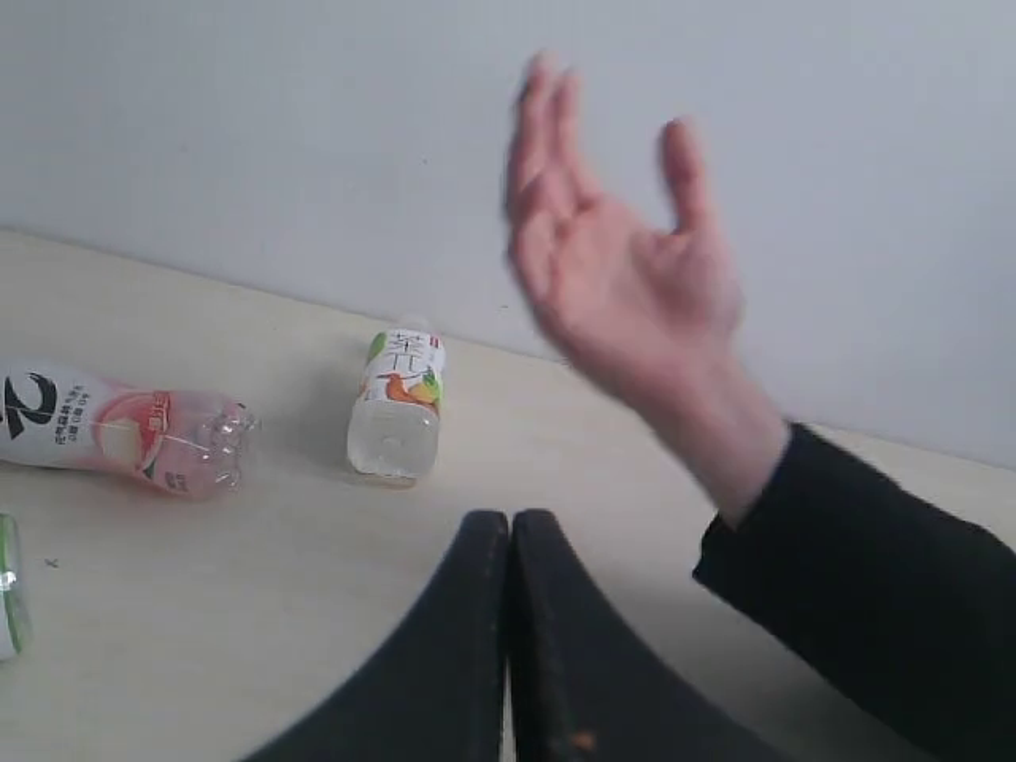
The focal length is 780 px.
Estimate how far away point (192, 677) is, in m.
0.399
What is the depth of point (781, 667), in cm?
46.4
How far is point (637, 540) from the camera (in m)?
0.542
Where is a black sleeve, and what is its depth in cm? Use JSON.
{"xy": [889, 588], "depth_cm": 31.5}
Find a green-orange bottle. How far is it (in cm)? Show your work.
Location: (397, 405)
Edge pixels: (356, 399), (441, 408)
Size in pixels = √((441 − 356)² + (408 − 399)²) = 85 px
True size ≈ 5.9 cm
Depth = focal length × true size / size in pixels = 780 × 5.9 / 85 = 54.1 cm
